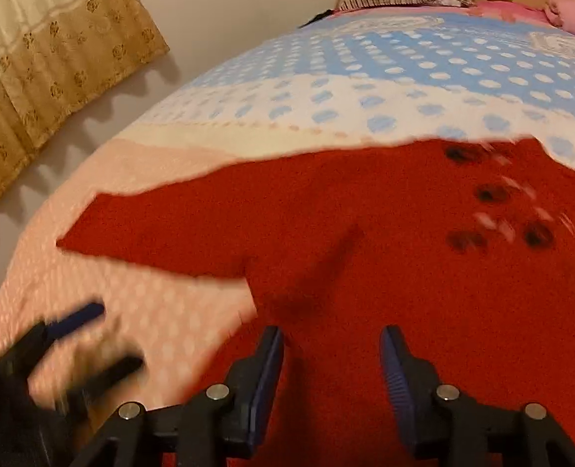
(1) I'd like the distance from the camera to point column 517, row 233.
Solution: 157 millimetres.
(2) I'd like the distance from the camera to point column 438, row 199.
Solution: 200 millimetres.
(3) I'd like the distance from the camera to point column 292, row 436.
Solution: 124 millimetres.
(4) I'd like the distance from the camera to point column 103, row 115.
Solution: 1367 millimetres.
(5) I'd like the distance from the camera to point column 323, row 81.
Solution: 432 millimetres.
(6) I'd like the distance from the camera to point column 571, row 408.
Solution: 77 millimetres.
